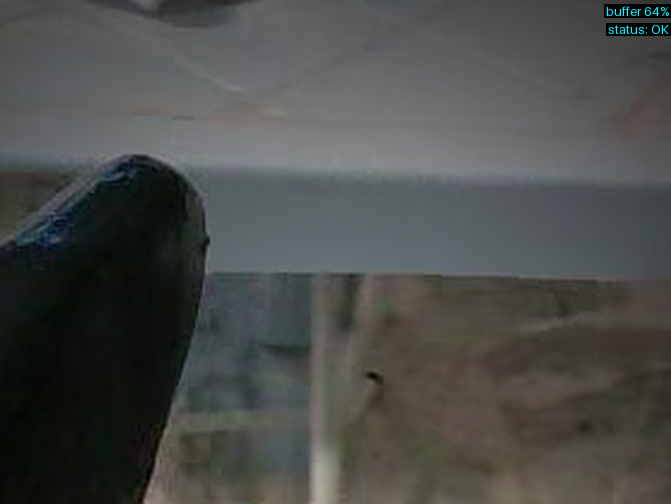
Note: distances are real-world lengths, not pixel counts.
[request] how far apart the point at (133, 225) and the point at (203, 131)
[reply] ~25.3 cm
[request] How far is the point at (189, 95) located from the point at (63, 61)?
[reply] ~5.3 cm
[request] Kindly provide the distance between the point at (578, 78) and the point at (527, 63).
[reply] ~2.3 cm
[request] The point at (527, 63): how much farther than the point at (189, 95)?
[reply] ~5.9 cm
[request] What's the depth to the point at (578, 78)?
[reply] ~40.9 cm
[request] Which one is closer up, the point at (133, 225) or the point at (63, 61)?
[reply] The point at (133, 225)
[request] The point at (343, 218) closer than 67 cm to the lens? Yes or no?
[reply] Yes
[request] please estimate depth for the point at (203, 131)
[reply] ~33.4 cm
